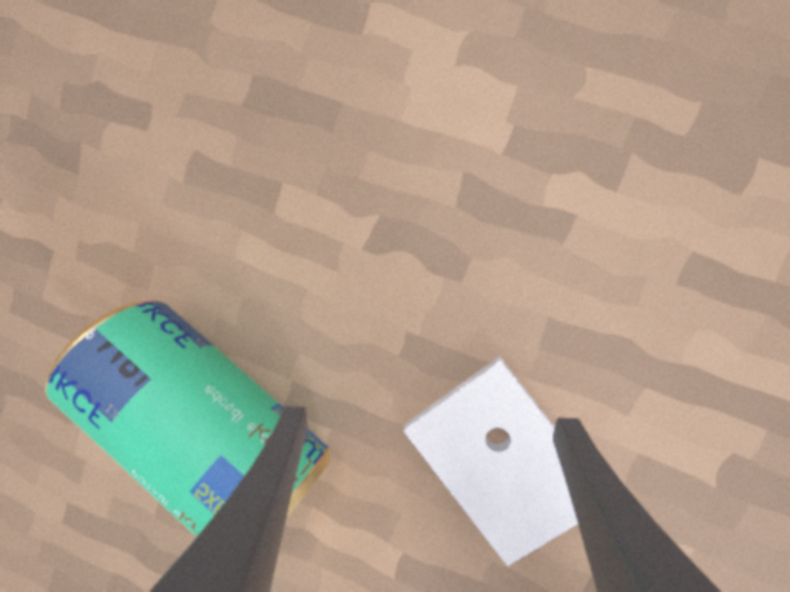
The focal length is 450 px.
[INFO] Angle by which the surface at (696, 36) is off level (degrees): 0
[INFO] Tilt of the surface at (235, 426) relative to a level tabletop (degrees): 55
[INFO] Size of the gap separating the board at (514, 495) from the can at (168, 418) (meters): 0.04
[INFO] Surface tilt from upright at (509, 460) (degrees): 89
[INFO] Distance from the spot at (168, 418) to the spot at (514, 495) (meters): 0.16
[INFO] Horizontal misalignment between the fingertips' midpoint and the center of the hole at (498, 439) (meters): 0.05
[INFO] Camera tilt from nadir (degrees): 11
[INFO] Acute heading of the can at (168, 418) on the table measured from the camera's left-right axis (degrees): 39
